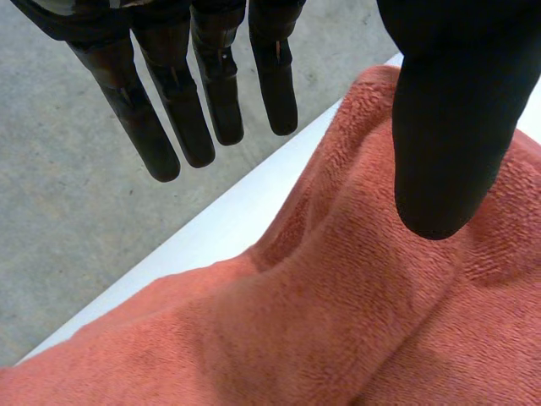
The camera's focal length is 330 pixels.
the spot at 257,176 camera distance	586 millimeters
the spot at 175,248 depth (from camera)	512 millimeters
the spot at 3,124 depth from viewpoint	455 millimeters
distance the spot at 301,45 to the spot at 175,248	469 millimeters
